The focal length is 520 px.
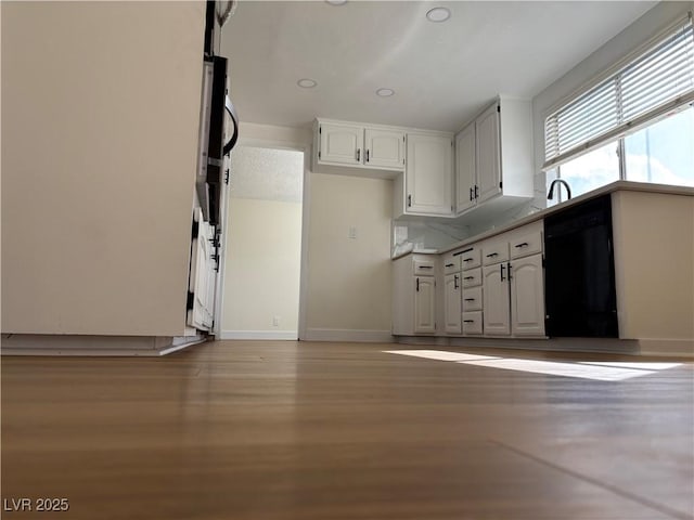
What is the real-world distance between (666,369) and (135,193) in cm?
141

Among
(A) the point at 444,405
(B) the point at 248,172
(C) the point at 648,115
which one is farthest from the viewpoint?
(B) the point at 248,172

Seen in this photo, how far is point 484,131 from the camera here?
4582 millimetres

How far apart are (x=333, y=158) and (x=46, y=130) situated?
362 centimetres

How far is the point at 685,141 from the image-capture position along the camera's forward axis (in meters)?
2.98

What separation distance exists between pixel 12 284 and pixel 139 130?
1.65ft

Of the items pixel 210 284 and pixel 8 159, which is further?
pixel 210 284

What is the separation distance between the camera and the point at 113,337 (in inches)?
52.4

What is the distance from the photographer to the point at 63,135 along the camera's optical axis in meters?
1.35

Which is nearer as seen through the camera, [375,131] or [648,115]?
[648,115]

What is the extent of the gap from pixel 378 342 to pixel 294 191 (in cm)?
361

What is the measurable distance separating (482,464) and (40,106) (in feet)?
4.88

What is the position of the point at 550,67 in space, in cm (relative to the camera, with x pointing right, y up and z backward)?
(154, 146, -392)

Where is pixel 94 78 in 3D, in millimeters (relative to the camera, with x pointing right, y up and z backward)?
(-678, 488, -1390)

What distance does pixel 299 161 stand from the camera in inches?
263

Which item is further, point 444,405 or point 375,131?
point 375,131

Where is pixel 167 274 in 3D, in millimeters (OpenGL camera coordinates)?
(-473, -39, -1361)

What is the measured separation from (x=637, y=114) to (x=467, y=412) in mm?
3493

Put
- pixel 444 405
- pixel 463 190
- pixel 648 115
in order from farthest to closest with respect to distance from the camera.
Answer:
pixel 463 190 > pixel 648 115 > pixel 444 405

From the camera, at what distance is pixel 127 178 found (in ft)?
4.52

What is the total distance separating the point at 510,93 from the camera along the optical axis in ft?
14.2

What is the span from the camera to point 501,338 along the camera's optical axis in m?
3.71

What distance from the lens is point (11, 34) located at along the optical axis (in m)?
1.35
